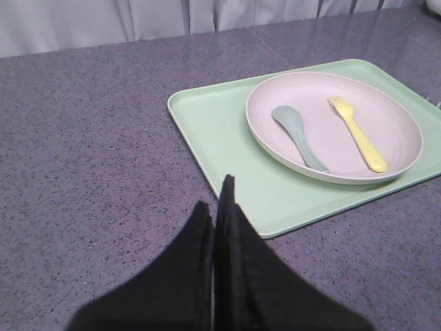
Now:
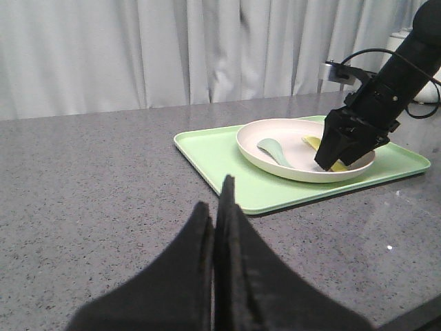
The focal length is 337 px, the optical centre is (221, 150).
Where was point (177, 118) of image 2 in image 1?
[173, 59]
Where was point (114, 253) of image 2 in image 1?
hidden
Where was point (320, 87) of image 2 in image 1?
[354, 4]
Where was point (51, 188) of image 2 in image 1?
[13, 187]
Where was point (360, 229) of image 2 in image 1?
[395, 260]
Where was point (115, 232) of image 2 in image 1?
[91, 266]
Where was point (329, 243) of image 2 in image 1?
[357, 284]
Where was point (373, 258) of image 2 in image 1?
[409, 310]
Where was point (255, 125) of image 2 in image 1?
[271, 82]
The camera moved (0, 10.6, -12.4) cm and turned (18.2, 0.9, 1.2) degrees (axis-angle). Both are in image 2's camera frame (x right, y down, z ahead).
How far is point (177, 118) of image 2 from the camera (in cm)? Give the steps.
Same point in image 1: (173, 59)
Lens distortion: small
Corrected for the turn = (173, 59) rotated by (-18.2, -0.9, -1.2) degrees = (168, 169)
Disparity in y = 169 − 118 = 51 px
Pixels from centre = 169 − 150 = 19 px
Depth = (focal length × move down − pixels from centre × move ahead) ÷ disparity = (337 × 10.6 − 19 × (-12.4)) ÷ 51 = (3572.2 − (-235.6)) ÷ 51 = 3807.8 ÷ 51 = 74.7 cm
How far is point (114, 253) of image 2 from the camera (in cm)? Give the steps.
Same point in image 1: hidden, so can't triangulate
Depth by eye ≈ 34.8 cm
